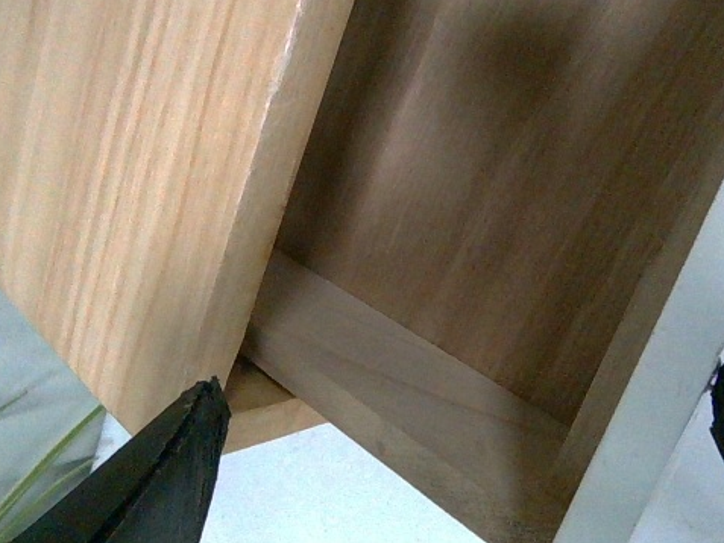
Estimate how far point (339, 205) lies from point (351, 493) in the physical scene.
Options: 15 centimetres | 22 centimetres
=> 22 centimetres
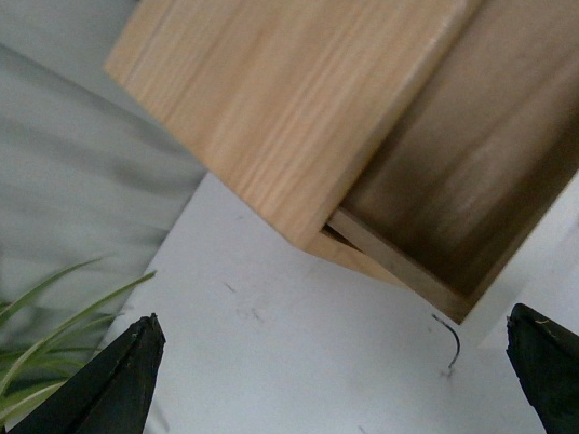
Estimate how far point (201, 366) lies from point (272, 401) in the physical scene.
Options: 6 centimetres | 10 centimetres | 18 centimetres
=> 10 centimetres
